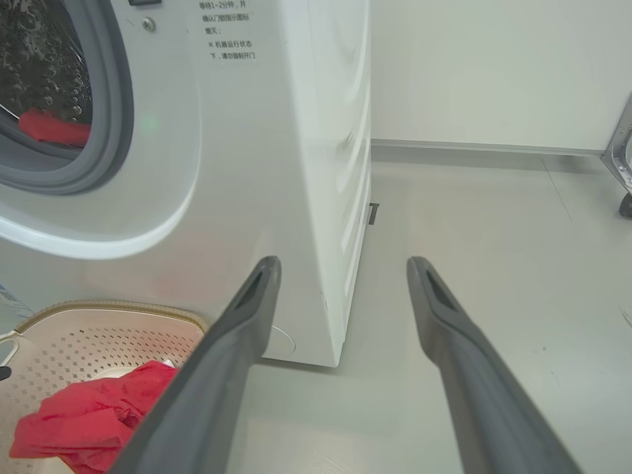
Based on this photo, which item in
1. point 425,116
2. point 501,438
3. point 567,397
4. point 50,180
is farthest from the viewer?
point 425,116

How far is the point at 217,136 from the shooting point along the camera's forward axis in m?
0.221

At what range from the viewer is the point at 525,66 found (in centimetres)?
61.4

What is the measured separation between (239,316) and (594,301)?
0.625 meters

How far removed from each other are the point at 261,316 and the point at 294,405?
39.0 cm

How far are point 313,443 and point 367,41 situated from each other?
0.540 m

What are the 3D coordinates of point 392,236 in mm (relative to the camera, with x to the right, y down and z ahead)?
(153, -2, 646)

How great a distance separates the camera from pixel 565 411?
1.240 ft

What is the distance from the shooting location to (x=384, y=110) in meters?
0.749

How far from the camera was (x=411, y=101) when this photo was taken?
2.358 feet

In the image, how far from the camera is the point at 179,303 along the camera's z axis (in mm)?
384

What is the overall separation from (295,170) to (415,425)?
13.65 inches

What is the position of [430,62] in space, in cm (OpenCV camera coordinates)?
(23.6, -36.3, 65.3)

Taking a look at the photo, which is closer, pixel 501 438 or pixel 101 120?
pixel 501 438

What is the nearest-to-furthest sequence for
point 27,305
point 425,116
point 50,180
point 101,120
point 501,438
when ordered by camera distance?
point 501,438, point 101,120, point 50,180, point 27,305, point 425,116

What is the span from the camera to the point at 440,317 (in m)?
0.078

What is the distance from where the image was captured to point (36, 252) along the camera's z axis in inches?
14.87

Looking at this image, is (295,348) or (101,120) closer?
(101,120)

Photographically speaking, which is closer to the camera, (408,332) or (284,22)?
(284,22)

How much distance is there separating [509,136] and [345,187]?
0.564m

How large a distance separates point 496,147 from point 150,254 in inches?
29.95

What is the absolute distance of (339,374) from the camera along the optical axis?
0.443 metres

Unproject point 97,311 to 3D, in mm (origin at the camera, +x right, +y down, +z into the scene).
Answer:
(-273, 93, 410)
